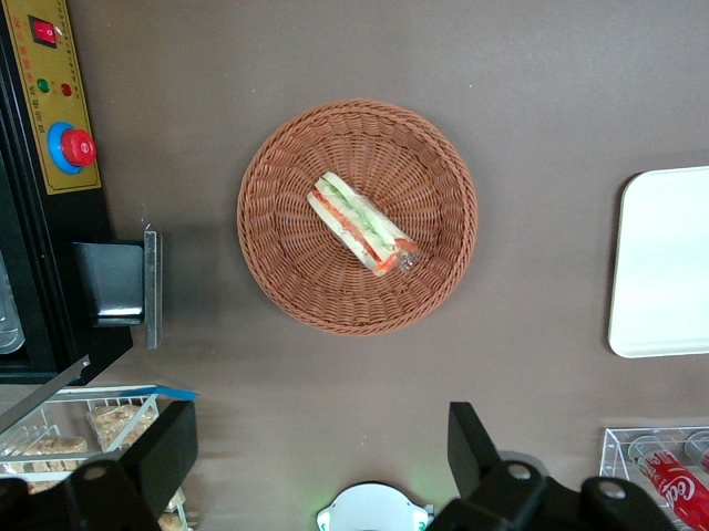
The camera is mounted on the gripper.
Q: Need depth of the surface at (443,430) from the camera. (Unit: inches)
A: 26.6 in.
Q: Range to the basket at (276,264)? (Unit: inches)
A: The camera is 22.4 in from the basket at (276,264).
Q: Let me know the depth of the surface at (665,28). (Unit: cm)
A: Around 49.1 cm.
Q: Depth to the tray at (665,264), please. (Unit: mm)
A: Somewhere near 575 mm.
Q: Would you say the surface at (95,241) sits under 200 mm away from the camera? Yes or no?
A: No.
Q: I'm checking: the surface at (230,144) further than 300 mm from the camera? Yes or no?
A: Yes.
